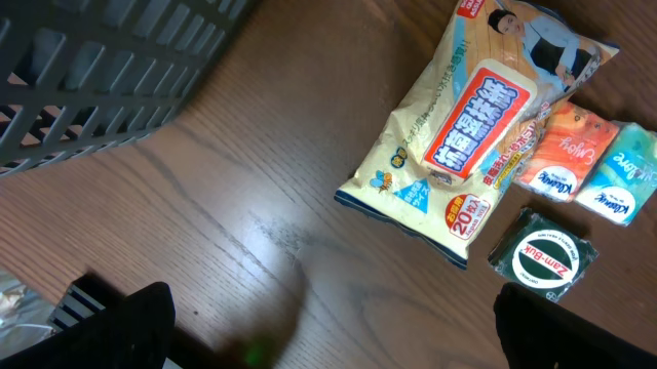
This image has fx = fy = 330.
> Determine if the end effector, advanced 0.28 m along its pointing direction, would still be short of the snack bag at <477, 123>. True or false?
False
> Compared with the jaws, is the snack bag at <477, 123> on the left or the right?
Confirmed: right.
